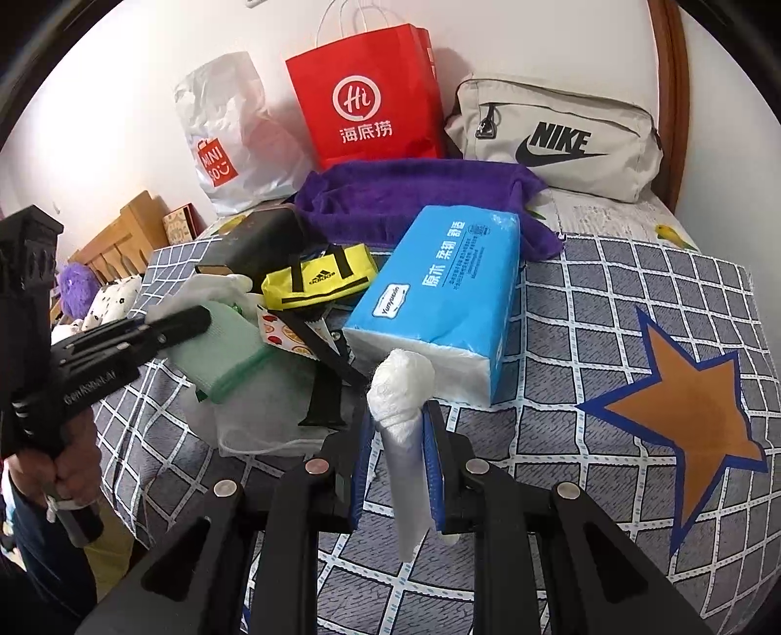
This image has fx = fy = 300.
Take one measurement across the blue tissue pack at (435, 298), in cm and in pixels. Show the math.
Physical size ≈ 8.9 cm
Edges: (370, 286), (509, 312)
Apparent size = √((509 − 370)² + (312 − 286)²) = 141 px
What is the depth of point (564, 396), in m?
0.167
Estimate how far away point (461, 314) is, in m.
0.161
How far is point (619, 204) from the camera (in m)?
0.328
